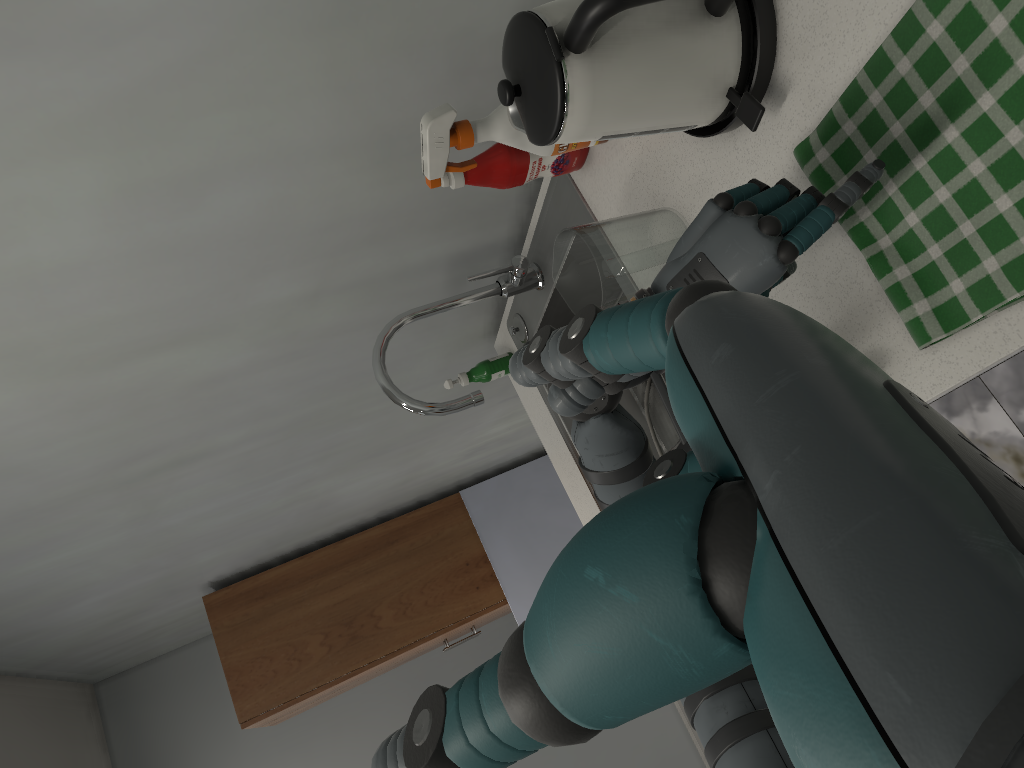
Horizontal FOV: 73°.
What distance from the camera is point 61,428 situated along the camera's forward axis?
1.253 meters

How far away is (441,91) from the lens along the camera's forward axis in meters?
0.941

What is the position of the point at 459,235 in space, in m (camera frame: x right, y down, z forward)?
(-0.096, -0.271, 1.268)

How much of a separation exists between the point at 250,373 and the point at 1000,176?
1237 mm

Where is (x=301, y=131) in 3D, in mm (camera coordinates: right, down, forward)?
(-271, -325, 896)

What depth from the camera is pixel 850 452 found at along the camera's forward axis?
0.088 metres

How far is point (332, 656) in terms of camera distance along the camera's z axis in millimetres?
2514

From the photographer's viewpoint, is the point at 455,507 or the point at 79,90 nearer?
the point at 79,90

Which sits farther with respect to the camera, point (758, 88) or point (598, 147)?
point (598, 147)

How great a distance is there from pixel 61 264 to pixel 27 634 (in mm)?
1825

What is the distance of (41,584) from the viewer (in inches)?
73.41

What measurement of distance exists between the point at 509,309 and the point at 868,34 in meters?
1.015

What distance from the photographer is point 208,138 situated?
0.843m

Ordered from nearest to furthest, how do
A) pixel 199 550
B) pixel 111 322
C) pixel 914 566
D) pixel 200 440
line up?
pixel 914 566 → pixel 111 322 → pixel 200 440 → pixel 199 550

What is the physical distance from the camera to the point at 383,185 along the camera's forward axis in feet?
3.468

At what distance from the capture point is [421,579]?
2678mm

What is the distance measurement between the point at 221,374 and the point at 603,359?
1295mm

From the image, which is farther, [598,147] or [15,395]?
[15,395]

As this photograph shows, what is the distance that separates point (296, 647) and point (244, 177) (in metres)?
2.046

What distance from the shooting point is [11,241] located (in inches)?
33.44

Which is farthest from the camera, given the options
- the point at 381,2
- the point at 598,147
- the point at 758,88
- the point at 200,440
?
the point at 200,440

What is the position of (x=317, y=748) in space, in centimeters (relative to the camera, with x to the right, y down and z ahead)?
(-90.6, 169.7, 324.0)

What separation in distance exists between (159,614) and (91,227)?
2.220m
